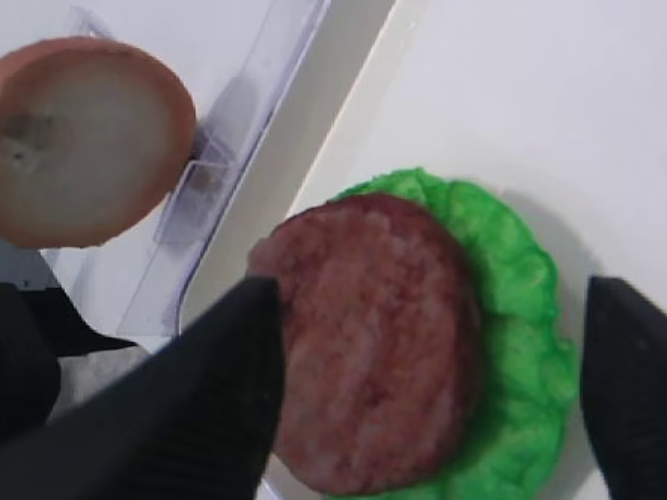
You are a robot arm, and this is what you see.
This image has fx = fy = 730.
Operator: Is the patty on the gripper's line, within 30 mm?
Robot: No.
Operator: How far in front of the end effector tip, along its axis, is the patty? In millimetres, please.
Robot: 72 mm along the approach axis.
